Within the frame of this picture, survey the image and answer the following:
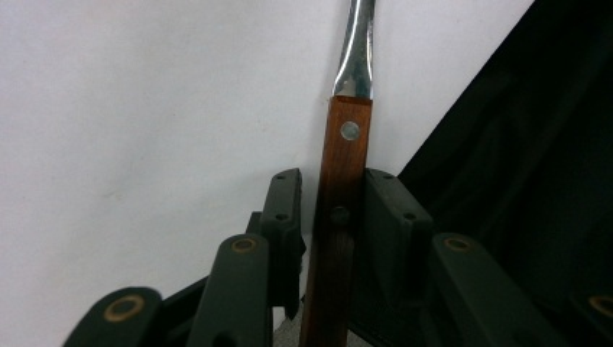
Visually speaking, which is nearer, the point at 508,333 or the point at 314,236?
the point at 508,333

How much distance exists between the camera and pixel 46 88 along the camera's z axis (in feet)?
0.338

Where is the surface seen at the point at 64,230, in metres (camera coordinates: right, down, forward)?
(-0.084, 0.020, 0.109)

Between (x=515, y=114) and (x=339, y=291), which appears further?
(x=515, y=114)

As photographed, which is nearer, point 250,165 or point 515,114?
point 250,165

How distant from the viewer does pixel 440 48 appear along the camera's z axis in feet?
0.342

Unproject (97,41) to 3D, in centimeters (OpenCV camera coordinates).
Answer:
(-6.8, -4.3, 10.2)

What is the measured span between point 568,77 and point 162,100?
0.612ft

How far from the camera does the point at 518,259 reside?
16.8 cm

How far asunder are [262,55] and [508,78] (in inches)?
5.17

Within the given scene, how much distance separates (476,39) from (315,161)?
0.221ft

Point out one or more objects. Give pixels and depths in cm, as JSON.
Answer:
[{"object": "fork", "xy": [341, 210], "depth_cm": 9.2}]

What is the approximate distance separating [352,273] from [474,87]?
0.410ft

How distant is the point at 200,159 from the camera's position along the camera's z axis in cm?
10.7

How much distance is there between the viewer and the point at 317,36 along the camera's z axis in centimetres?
10.3

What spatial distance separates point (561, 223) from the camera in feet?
0.512

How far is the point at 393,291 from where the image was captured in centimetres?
7.1

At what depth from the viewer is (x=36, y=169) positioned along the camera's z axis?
106 mm
